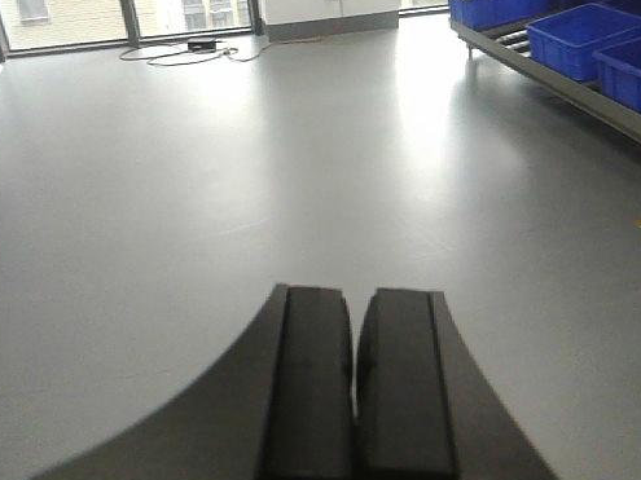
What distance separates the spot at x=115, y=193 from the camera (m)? Approximately 2.19 m.
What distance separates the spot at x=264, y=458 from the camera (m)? Approximately 0.08 m.
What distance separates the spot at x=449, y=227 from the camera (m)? Approximately 1.87 m.
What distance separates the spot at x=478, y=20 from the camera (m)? Approximately 2.96 m.
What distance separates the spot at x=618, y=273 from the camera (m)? Approximately 1.63 m.
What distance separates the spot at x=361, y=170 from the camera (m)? Approximately 2.22 m.
